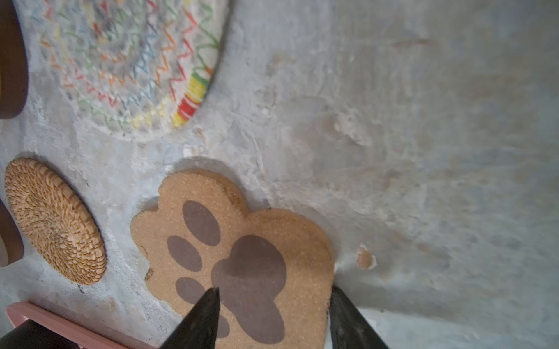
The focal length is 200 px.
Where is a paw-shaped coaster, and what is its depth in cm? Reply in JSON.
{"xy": [263, 255], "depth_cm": 9.3}
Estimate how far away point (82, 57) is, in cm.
9.0
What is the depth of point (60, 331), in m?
0.215
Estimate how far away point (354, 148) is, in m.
0.071
